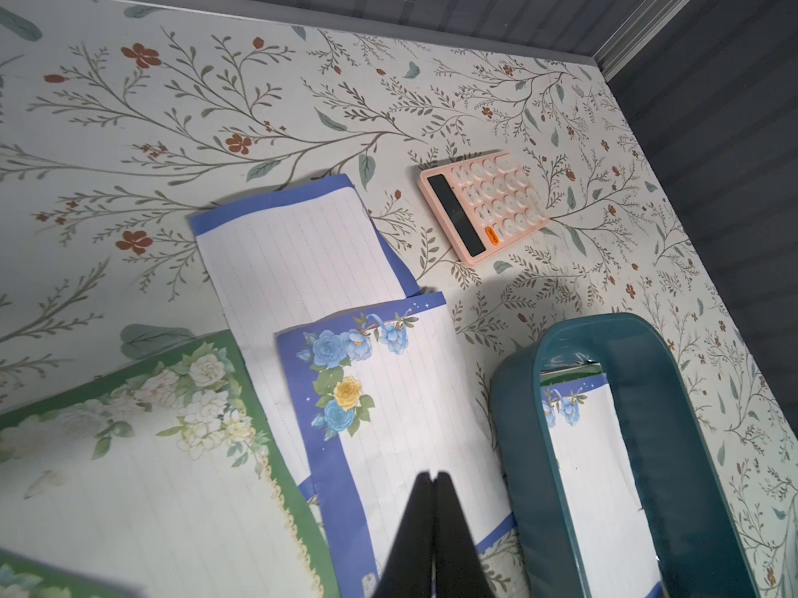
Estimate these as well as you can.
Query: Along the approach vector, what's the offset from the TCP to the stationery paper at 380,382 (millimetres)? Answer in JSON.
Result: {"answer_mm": 111}
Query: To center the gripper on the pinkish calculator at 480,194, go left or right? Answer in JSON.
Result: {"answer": "right"}
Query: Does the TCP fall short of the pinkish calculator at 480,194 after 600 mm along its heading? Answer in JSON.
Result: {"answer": false}
